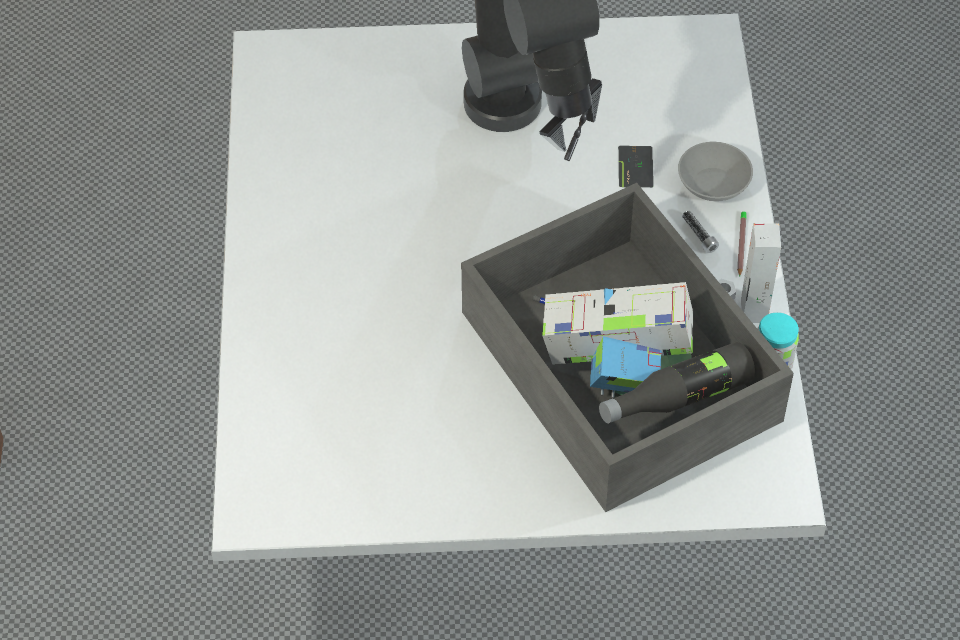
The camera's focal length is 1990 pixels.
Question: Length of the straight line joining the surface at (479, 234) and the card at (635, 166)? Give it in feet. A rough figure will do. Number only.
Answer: 1

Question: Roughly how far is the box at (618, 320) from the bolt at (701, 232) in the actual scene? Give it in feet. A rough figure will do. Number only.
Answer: 1

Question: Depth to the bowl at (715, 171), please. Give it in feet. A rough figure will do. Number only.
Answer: 10

